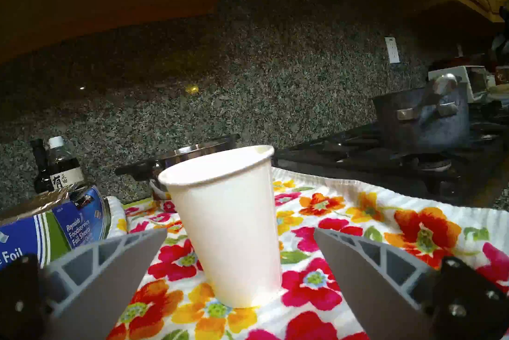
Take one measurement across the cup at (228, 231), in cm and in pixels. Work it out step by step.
Actual size ≈ 12.0 cm
Opposite edges: (214, 153), (243, 307)
Apparent size = √((243 - 214)² + (307 - 153)²) = 157 px
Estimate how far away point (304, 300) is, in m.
0.153
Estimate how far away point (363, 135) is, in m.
0.587
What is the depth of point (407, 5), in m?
0.822
